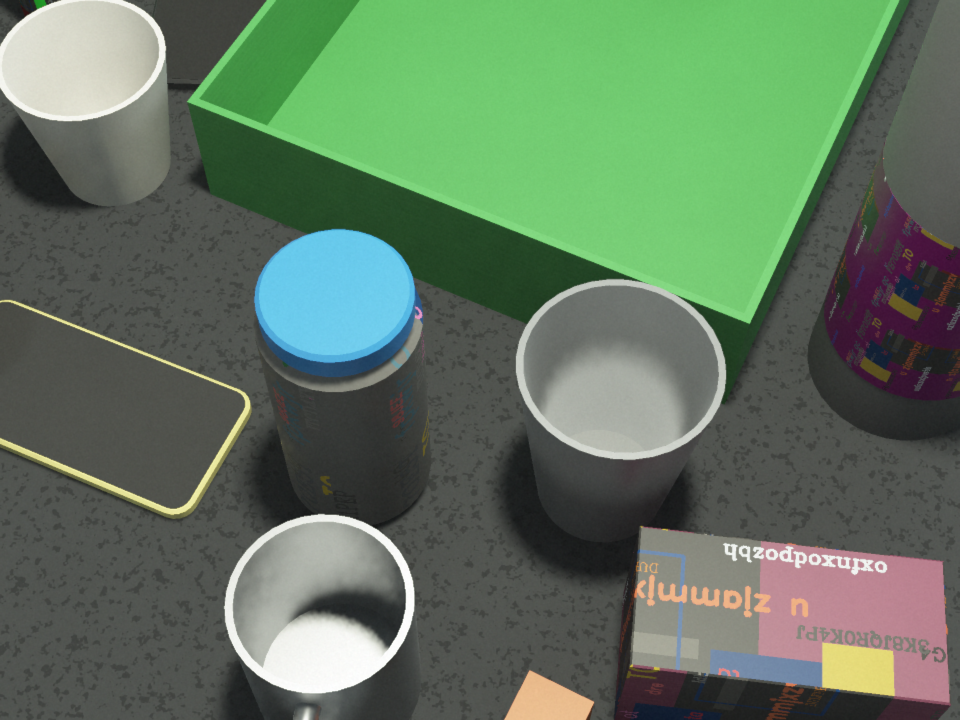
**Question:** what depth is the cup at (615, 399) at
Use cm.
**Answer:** Roughly 67.1 cm

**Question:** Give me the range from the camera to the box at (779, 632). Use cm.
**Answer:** Roughly 56.3 cm

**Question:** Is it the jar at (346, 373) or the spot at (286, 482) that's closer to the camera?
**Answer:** The jar at (346, 373)

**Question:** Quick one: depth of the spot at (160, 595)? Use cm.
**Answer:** Roughly 65.0 cm

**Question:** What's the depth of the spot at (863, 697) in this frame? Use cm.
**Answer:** Roughly 55.3 cm

